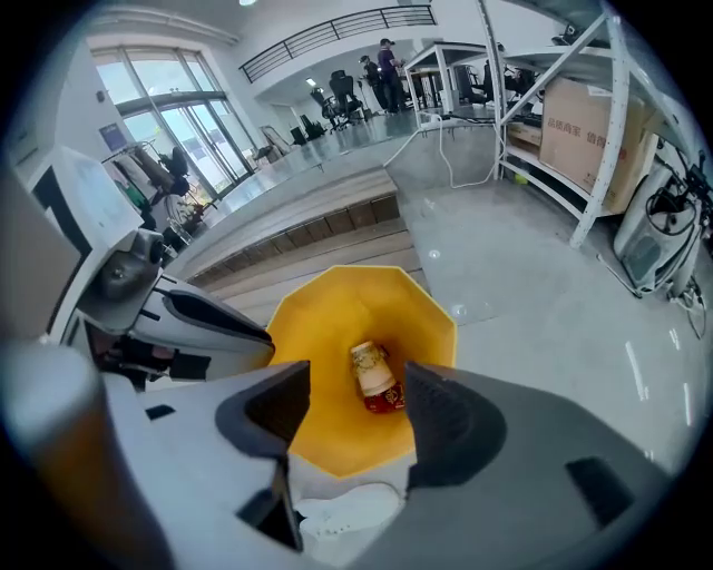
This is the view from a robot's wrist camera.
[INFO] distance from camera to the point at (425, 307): 18.3 cm
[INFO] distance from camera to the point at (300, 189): 80.1 cm
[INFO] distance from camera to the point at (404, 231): 51.5 cm
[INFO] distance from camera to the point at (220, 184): 266.2 cm
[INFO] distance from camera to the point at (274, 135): 349.1 cm
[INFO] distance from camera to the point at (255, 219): 86.1 cm
